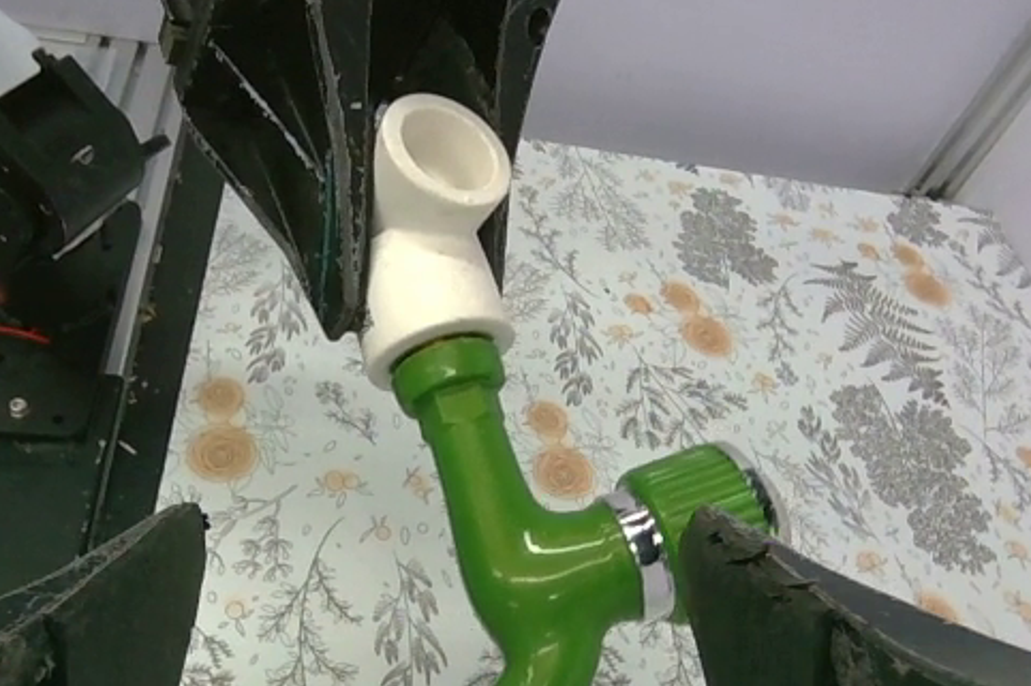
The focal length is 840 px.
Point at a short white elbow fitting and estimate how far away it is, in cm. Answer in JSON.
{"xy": [443, 169], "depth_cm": 20.6}
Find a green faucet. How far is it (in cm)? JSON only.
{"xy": [552, 580], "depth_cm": 17.5}
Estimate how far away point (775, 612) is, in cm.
10.9
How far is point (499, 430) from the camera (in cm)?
19.1
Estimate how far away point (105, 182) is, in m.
0.421
